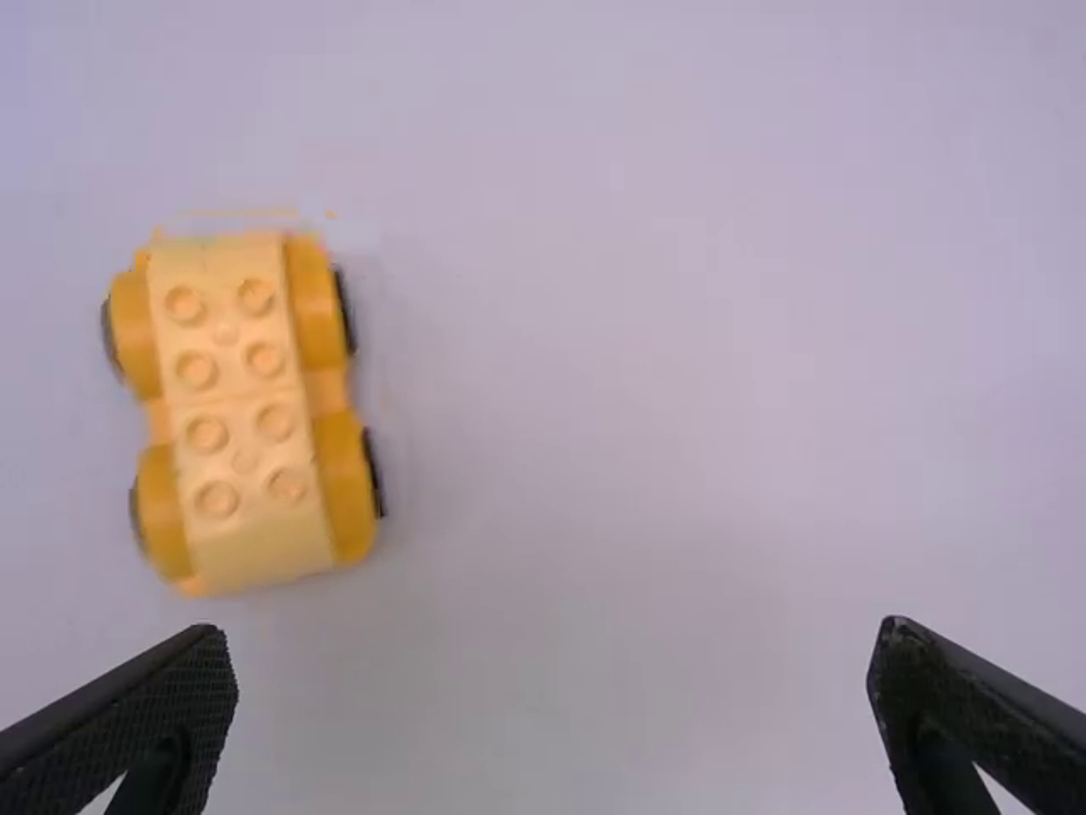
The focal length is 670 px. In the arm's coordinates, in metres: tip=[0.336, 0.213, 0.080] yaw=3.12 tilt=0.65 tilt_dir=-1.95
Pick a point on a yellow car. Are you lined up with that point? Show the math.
Yellow car: at (228, 331)
Going straight down, the gripper lands at: (454, 584)
Offset right in the picture ≈ -0.061 m
Offset up in the picture ≈ 0.066 m
Picture right, in the arm's axes = (cos(yaw), sin(yaw)) = (cos(3.12), sin(3.12)) = (-1.000, 0.022)
Picture up, in the arm's axes = (-sin(yaw), cos(yaw)) = (-0.022, -1.000)
Move = offset right × picture right + offset up × picture up = -0.061 × (-1.000, 0.022) + 0.066 × (-0.022, -1.000) = (0.060, -0.067) m
Target = tip + move = (0.336, 0.213) + (0.060, -0.067) = (0.396, 0.146) m
Distance to move = √(0.060² + (-0.067)²) = 0.090 m
Lined up (within 0.02 m)? 0.090 ≥ 0.02, so no
